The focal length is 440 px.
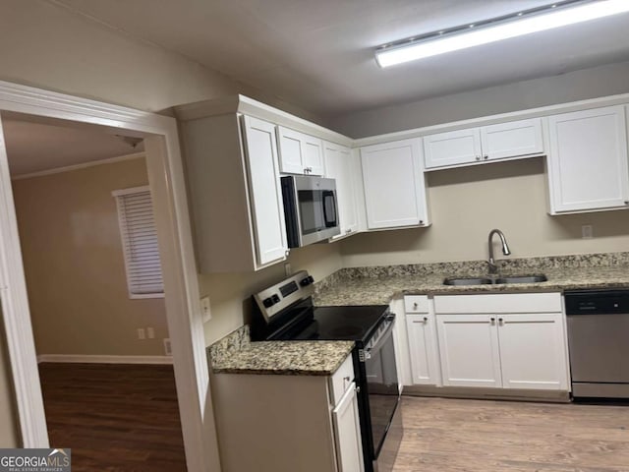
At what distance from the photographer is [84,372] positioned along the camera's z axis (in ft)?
16.1

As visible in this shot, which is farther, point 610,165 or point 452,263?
point 452,263

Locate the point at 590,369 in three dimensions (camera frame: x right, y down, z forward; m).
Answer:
(1.90, 0.92, 3.01)

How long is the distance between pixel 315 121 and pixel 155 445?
288 centimetres

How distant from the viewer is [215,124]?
6.81 feet

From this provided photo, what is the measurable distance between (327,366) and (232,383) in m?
0.52

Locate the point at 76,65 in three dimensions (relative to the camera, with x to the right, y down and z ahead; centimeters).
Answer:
(-89, -64, 164)

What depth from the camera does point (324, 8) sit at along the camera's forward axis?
1859mm

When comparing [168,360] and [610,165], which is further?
[168,360]

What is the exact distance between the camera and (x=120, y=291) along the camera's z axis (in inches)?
198

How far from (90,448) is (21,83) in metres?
2.73

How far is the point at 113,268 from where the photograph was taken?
5.04 meters

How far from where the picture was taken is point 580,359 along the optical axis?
3.01m

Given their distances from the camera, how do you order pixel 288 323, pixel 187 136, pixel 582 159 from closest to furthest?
1. pixel 187 136
2. pixel 288 323
3. pixel 582 159

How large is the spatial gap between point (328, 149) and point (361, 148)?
68 centimetres

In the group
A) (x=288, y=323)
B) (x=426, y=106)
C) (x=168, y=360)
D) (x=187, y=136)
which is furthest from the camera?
(x=168, y=360)

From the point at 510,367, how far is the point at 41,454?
2909 mm

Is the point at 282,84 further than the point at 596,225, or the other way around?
the point at 596,225

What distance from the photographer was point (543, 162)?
11.5 ft

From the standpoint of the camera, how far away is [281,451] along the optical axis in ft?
6.78

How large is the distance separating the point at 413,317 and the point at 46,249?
4.50 meters

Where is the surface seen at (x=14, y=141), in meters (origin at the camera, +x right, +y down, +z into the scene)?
(-2.35, -0.74, 3.43)

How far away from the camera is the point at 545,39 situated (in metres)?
2.54
